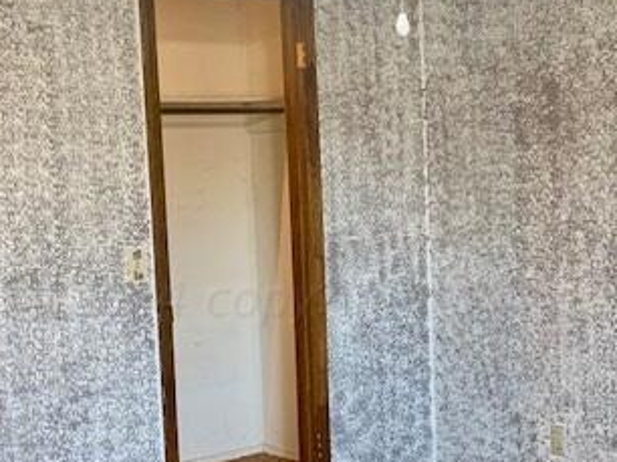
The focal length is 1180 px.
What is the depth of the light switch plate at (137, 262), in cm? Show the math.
Edges: (136, 247), (136, 283)
Actual span: about 12.6 cm
Span in the image = 283 - 247 = 36 px
Distance = focal length * actual span / span in the image = 1180 * 12.6 / 36 = 413.0 cm
